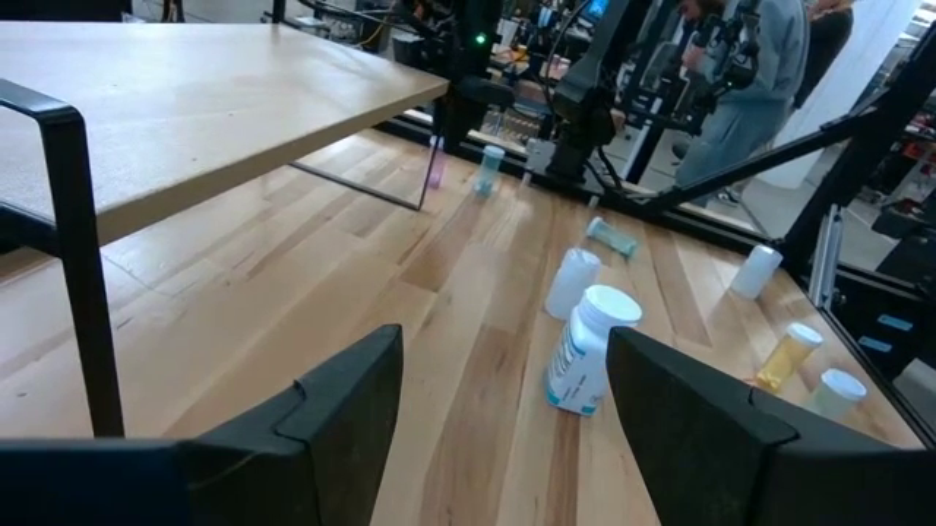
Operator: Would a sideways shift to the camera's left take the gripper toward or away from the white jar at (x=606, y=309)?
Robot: away from
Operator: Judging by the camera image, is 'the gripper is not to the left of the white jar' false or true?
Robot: false
